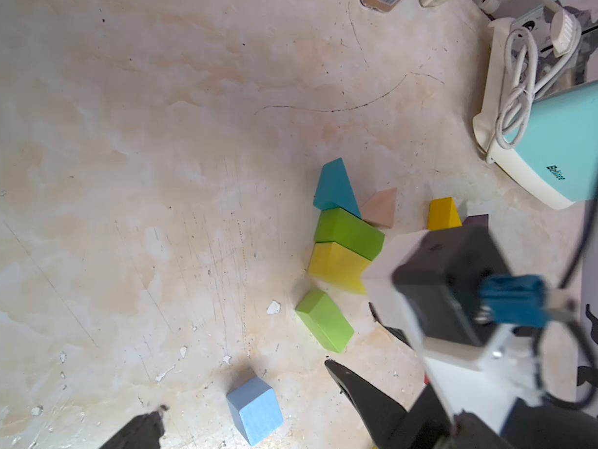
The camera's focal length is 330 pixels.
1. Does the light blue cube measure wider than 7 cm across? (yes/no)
No
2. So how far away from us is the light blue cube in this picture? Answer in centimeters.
24.4
